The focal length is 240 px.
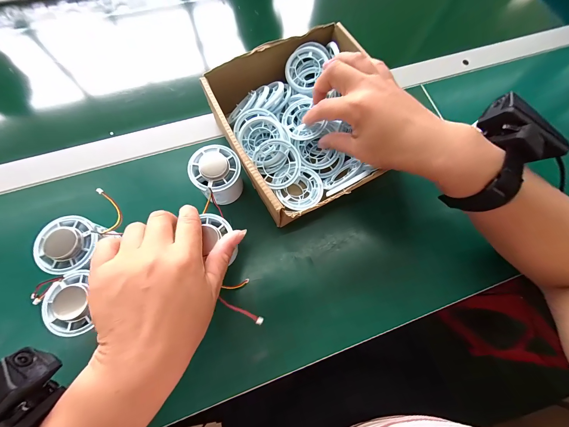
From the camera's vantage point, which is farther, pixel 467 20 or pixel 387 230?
pixel 467 20

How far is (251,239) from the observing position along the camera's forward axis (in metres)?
0.299

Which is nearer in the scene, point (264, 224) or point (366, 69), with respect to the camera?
point (366, 69)

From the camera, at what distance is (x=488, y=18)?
65.0cm

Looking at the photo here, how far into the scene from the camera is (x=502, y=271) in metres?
0.279

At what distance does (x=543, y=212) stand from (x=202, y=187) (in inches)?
12.85

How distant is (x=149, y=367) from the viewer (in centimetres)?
15.8

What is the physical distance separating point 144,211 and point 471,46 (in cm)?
104.3

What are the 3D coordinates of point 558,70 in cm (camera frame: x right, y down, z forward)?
(52.9, -27.6, 46.7)

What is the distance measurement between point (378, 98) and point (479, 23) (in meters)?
0.772

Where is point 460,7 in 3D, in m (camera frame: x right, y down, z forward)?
(0.493, -0.577, 0.678)

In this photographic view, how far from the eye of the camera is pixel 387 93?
8.67 inches

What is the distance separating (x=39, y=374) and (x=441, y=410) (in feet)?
1.767

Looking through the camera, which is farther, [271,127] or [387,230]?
[387,230]

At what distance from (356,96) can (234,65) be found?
16.4 cm

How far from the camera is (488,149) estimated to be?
20.7 cm

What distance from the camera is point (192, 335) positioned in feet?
0.600

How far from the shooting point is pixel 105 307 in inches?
6.56

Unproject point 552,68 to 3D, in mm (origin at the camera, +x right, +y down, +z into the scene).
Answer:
(525, -284, 474)

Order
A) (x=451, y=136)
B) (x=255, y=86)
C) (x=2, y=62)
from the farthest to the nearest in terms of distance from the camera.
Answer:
1. (x=2, y=62)
2. (x=255, y=86)
3. (x=451, y=136)

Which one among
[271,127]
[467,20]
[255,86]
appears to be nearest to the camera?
[271,127]

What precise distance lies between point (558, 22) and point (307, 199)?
0.753 meters

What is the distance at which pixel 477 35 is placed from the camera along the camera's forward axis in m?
0.690
